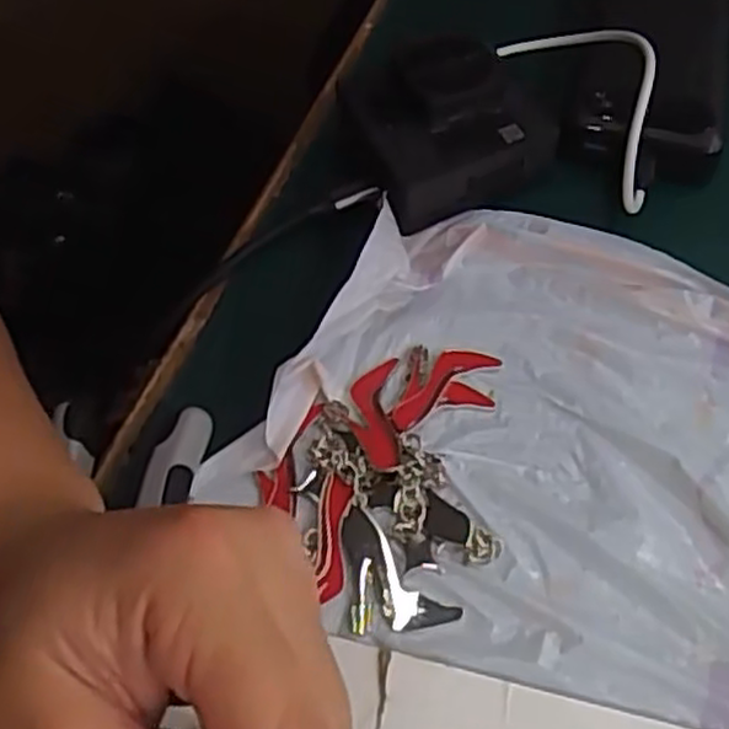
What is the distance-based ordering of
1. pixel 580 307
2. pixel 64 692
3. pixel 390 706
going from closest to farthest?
pixel 64 692
pixel 390 706
pixel 580 307

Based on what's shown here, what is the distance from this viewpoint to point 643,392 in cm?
30.8

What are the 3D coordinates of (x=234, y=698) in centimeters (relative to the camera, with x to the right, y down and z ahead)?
(-2.2, 5.7, 16.3)

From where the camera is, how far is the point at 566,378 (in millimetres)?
314

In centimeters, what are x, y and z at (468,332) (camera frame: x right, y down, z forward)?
(4.2, -1.4, 32.4)

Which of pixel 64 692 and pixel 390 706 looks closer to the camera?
pixel 64 692

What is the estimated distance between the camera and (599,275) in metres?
0.331

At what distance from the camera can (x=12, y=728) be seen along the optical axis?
0.176 metres

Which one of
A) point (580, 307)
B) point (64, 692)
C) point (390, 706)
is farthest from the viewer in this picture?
point (580, 307)

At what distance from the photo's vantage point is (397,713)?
26.3cm

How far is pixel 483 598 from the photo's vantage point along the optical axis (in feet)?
0.913

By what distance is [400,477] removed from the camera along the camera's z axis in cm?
29.5

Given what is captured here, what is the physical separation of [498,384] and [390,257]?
6.3 centimetres

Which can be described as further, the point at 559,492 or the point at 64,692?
the point at 559,492

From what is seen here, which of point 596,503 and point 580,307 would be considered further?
point 580,307

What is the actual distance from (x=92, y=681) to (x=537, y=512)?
0.157 meters

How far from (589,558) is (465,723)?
6.2cm

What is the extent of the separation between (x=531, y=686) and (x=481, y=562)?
0.125 ft

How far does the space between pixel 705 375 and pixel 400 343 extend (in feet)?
0.379

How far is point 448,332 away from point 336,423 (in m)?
0.056

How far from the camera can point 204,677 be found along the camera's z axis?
167 mm

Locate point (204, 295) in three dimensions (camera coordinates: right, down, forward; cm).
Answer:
(-6.2, -3.0, 33.9)

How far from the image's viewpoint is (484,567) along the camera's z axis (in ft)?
0.925
